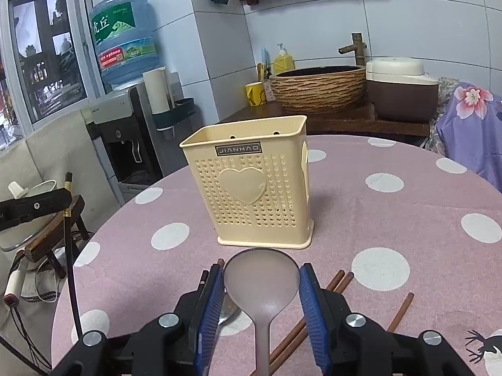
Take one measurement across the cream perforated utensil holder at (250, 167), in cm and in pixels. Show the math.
Actual span ≈ 13.5 cm
Edges: (198, 188), (308, 181)
Span in the image = √((308 - 198)² + (188 - 181)²) = 110 px
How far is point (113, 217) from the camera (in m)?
0.511
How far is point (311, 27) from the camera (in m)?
1.003
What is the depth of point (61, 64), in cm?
82.0
